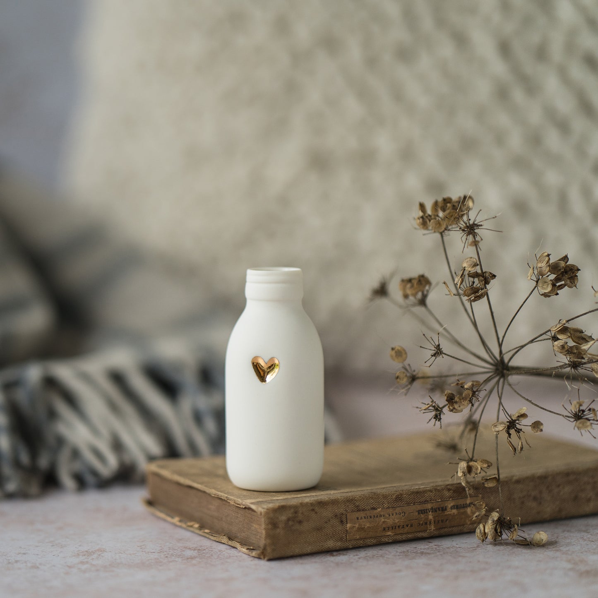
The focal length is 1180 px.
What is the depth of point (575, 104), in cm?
70.8
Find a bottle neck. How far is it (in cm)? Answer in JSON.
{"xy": [274, 284], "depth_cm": 57.9}
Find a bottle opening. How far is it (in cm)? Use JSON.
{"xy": [275, 275], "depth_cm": 57.9}
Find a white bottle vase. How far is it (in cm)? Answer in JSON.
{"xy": [274, 386], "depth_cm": 57.5}
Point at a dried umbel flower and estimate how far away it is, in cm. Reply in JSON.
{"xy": [443, 213], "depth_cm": 58.8}
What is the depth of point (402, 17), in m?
0.785
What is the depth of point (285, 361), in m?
0.576
